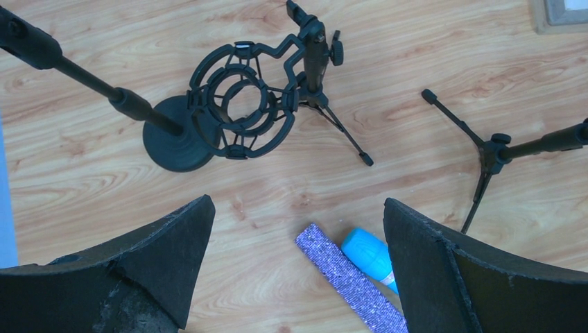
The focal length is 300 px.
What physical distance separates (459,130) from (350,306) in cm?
27.7

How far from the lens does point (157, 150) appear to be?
1.361ft

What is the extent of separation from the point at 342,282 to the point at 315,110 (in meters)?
0.225

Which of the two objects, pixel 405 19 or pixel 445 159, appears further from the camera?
pixel 405 19

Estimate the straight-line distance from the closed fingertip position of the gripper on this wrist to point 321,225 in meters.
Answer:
0.265

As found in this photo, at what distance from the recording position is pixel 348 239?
1.206 ft

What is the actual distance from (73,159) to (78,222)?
93 mm

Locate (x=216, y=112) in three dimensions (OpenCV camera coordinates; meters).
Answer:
(-0.066, -0.046, 0.238)

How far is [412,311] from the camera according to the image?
0.112 metres

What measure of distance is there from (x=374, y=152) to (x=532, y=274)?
0.359 meters

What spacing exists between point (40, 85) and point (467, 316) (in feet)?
1.974

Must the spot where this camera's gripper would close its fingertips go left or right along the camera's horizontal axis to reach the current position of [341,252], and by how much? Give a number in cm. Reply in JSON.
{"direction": "right", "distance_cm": 5.3}

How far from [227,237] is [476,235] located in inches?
13.12

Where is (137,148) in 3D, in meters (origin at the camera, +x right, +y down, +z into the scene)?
(-0.235, -0.030, 0.432)

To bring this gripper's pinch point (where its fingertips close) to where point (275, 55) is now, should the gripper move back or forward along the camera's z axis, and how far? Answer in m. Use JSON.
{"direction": "forward", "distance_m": 0.094}

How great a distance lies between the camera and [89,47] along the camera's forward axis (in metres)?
0.457

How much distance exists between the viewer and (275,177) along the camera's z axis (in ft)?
1.368

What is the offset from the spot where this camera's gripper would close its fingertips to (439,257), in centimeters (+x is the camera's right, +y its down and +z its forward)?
(4.4, 1.0, -5.8)

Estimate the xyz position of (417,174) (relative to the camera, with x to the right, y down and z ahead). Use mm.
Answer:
(160, 7, 408)

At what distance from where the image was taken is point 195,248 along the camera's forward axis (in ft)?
0.412

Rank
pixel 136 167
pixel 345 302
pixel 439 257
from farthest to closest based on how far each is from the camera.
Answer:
pixel 136 167 → pixel 345 302 → pixel 439 257

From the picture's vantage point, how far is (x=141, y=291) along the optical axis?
0.270 ft

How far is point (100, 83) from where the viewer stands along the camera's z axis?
25.5 cm

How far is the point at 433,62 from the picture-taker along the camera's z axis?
425mm

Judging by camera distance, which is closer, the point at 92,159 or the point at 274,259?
the point at 274,259

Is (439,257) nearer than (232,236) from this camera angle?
Yes

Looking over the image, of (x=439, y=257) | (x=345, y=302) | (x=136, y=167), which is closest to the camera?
(x=439, y=257)
